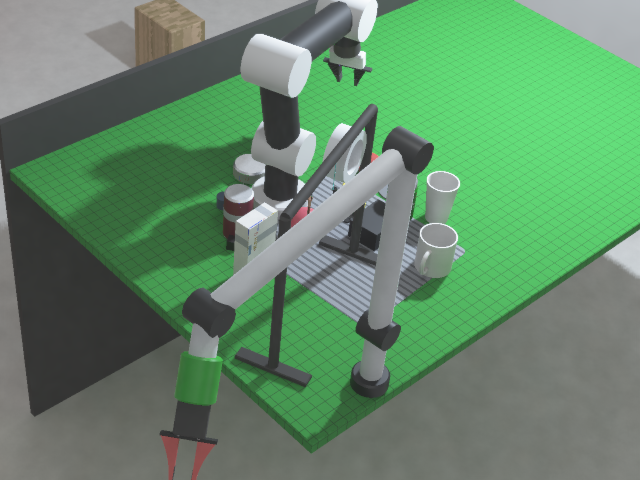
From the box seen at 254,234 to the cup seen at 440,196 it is 0.48 m.
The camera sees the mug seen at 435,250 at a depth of 2.53 m.
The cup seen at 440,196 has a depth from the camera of 2.66 m.
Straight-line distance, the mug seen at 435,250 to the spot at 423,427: 1.03 m.
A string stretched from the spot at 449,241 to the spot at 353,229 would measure 0.22 m.
